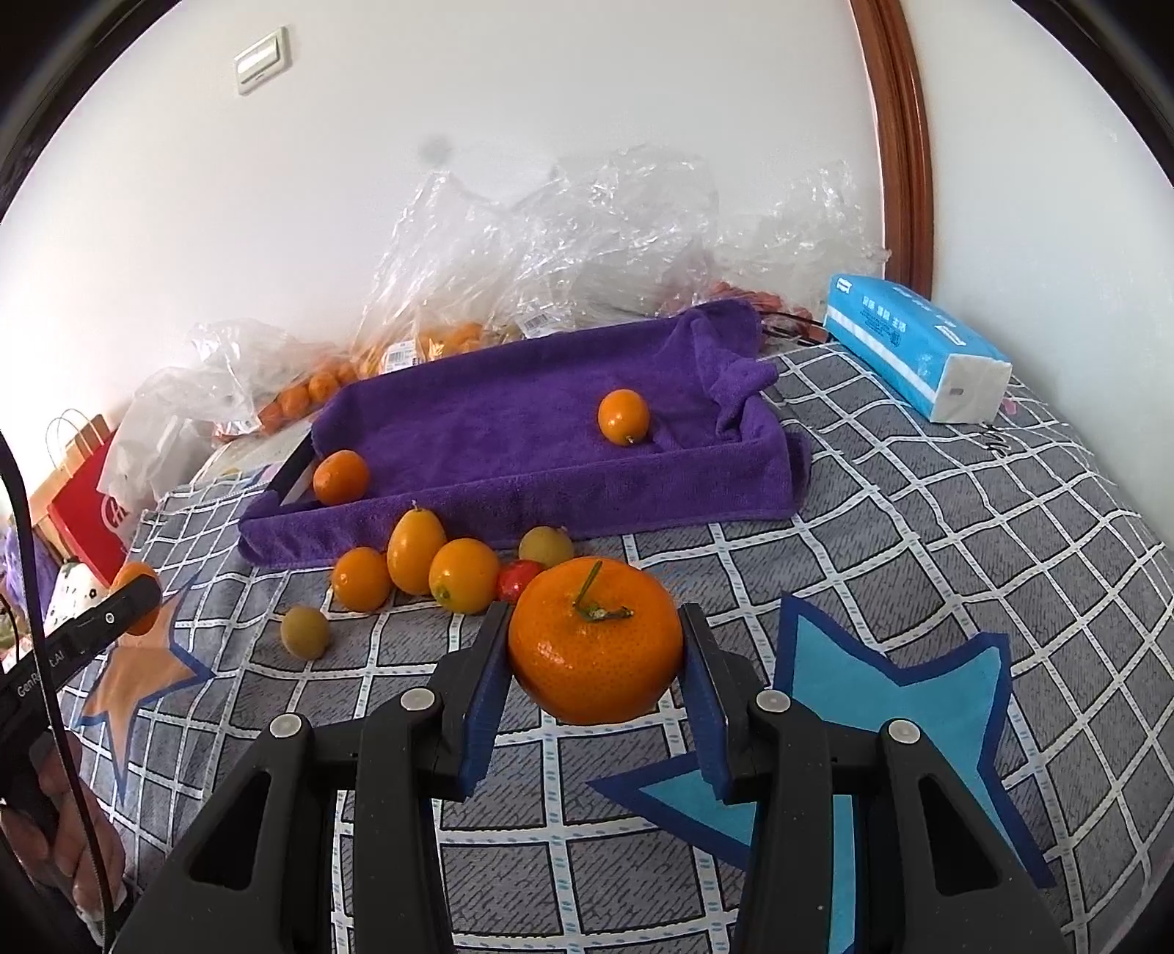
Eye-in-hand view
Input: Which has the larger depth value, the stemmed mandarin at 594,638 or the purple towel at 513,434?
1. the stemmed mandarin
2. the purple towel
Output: 2
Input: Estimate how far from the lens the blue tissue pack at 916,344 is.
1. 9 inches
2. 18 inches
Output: 1
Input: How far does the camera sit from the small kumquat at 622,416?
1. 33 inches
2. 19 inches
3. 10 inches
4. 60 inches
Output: 3
